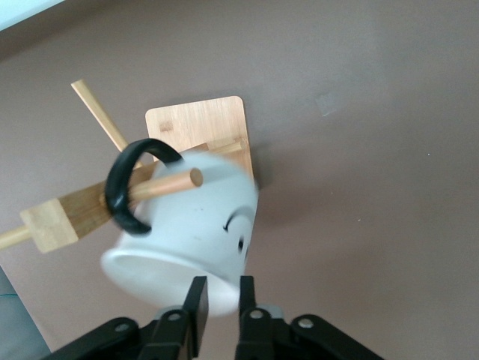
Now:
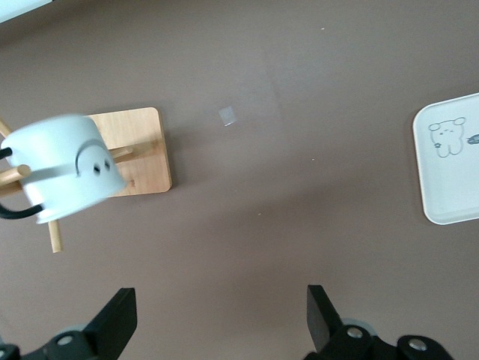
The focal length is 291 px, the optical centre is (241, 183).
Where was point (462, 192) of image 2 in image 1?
out of view
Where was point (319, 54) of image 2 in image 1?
[447, 24]
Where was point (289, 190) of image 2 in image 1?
[397, 192]
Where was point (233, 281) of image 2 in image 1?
[323, 297]
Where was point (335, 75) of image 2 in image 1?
[465, 50]
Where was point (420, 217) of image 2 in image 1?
out of view
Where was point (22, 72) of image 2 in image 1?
[82, 59]
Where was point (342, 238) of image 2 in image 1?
[459, 247]
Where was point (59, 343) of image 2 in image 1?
on the gripper
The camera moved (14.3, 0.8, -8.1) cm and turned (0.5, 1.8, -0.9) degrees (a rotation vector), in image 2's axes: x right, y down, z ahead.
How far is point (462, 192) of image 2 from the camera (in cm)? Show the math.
Same point in image 1: out of view, so can't triangulate
Depth ≈ 51.7 cm
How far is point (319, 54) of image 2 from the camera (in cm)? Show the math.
Same point in image 1: (447, 24)
Lens distortion: small
With the camera's turn undone = (447, 24) rotated by (-0.5, -1.8, 0.9) degrees = (435, 34)
Parallax in x = 435 - 319 = 116 px
Pixels from centre = 435 - 241 = 194 px
Depth = (focal length * move right - pixels from centre * move ahead) / parallax = (291 * 14.3 - 194 * (-8.1)) / 116 = (4161.3 - (-1571.4)) / 116 = 5732.7 / 116 = 49.4 cm
